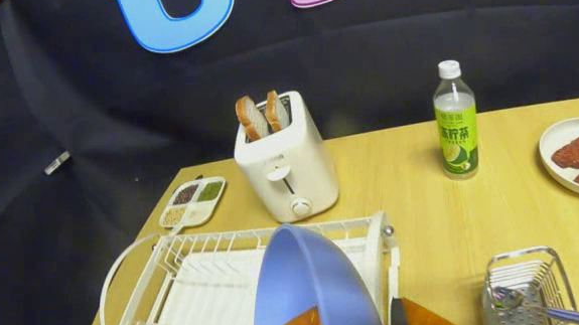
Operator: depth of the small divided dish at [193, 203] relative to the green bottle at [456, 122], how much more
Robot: 28.8 cm
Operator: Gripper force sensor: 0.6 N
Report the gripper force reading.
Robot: 0.6 N
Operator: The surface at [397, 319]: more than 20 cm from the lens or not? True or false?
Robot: false
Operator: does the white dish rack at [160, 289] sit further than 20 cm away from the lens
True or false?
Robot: true
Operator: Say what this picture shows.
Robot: A tabletop with a toaster holding bread, a white wire rack, a bottle, a divided dish and a blue plate-like object held close to the camera.
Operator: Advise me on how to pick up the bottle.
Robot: Grip it gently around the middle of its body and keep it upright as you lift.
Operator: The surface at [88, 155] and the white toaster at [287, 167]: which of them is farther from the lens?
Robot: the surface at [88, 155]
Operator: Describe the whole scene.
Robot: A light wooden table stands in front of a black cloth backdrop, with a white toaster holding two slices of bread near the middle. A small divided dish and a white wire rack are on the left, while a bottle with a green label, a metal wire basket and a plate of reddish-brown food are on the right. A blue plate-like object is in the foreground, close to the camera.
